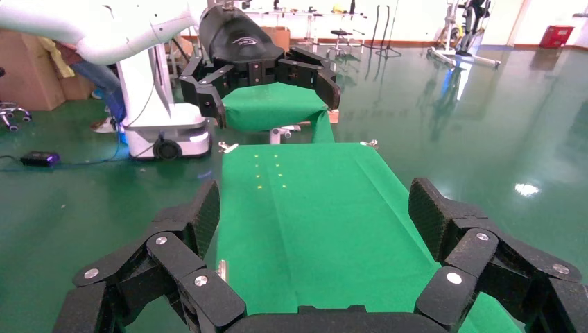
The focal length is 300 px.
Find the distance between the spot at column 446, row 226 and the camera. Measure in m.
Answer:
The spot at column 446, row 226 sits about 0.115 meters away.
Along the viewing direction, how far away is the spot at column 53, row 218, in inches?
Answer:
Close to 57.2 inches.
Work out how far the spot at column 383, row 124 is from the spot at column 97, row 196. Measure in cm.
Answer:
About 205.2 centimeters apart.
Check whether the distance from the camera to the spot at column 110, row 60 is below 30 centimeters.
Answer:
no
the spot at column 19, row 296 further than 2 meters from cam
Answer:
no
